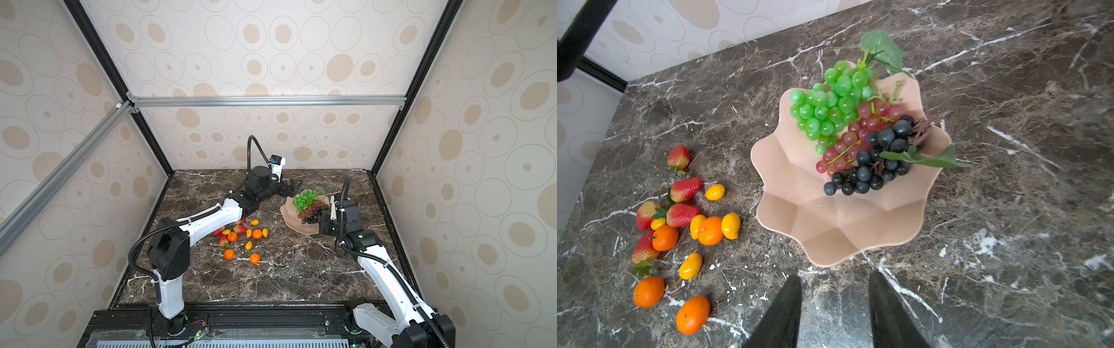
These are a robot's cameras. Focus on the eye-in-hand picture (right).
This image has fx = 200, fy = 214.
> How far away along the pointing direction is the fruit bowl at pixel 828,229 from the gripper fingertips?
Something like 0.133 metres.
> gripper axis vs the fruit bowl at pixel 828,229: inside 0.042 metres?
No.
